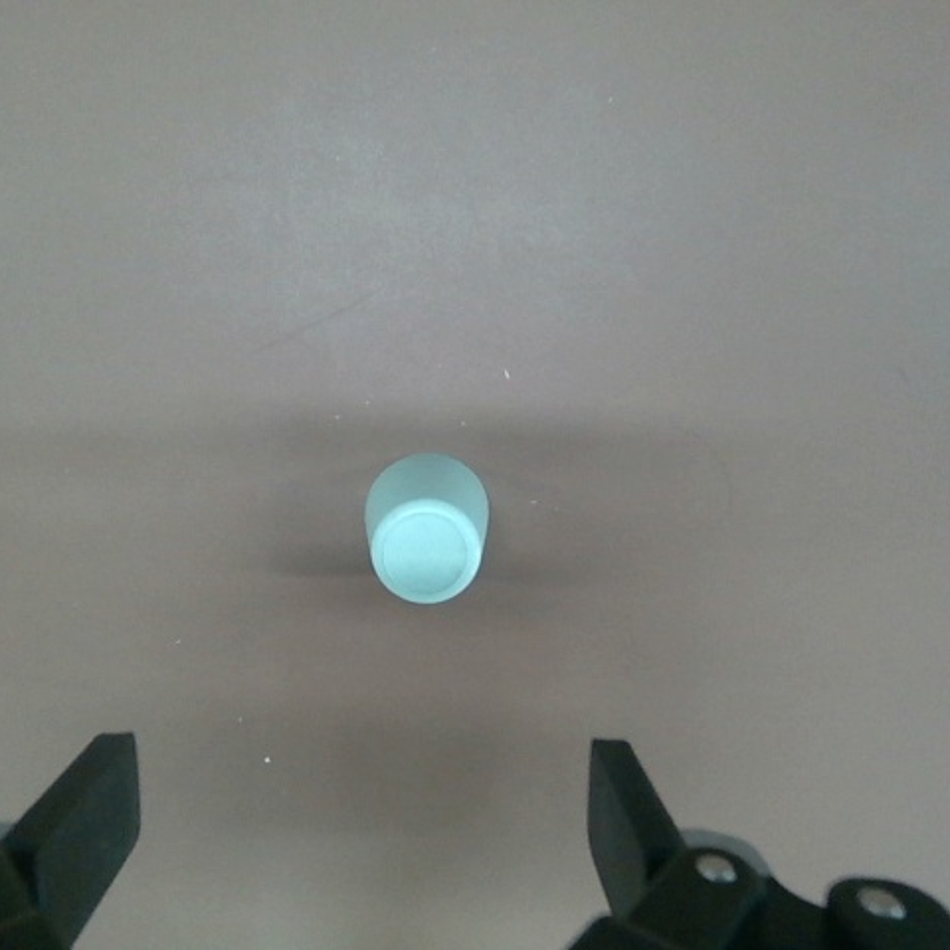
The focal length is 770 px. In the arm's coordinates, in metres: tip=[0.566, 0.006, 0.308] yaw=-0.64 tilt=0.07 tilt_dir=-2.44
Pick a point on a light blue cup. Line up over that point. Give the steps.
Light blue cup: pixel (428, 503)
Spot straight below the gripper: (403, 514)
Error right in the image: about 0.013 m
Error up in the image: about 0.005 m
Image right, in the arm's axes = (cos(yaw), sin(yaw)) = (cos(-0.64), sin(-0.64)) = (0.802, -0.597)
Image up, in the arm's axes = (-sin(yaw), cos(yaw)) = (0.597, 0.802)
Move = error right * image right + error up * image up = 0.013 * (0.802, -0.597) + 0.005 * (0.597, 0.802) = (0.013, -0.004) m
New position = tip + move = (0.566, 0.006) + (0.013, -0.004) = (0.579, 0.002) m
Distance to move = sqrt(0.013^2 + (-0.004)^2) = 0.014 m
Lined up before the move (within 0.02 m)? 0.014 < 0.02, so yes
